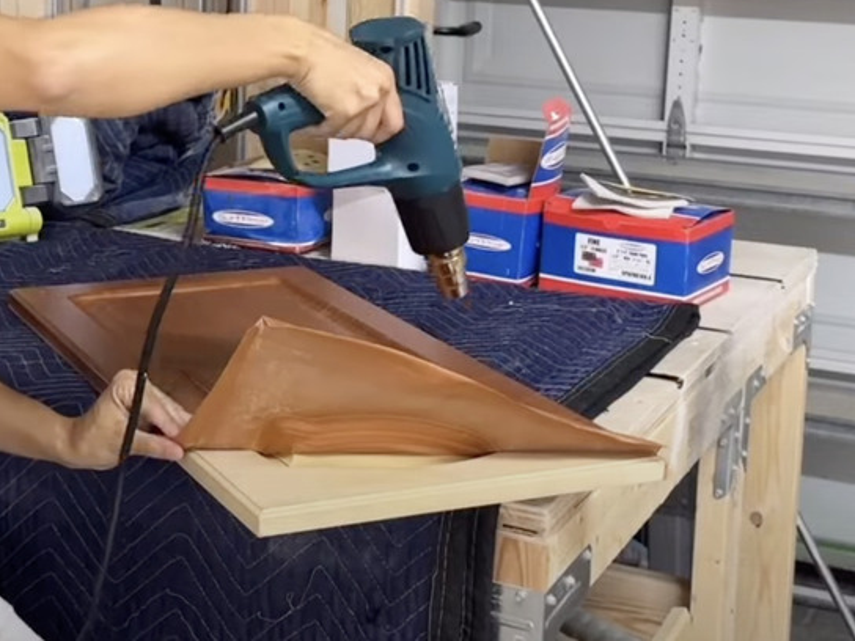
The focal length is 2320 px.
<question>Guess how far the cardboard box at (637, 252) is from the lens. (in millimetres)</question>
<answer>2414</answer>
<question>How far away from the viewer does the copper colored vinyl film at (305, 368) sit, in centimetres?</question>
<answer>184.3</answer>
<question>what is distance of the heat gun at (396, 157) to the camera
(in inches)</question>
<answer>75.2</answer>
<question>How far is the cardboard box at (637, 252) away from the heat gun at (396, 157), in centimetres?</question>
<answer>56.8</answer>
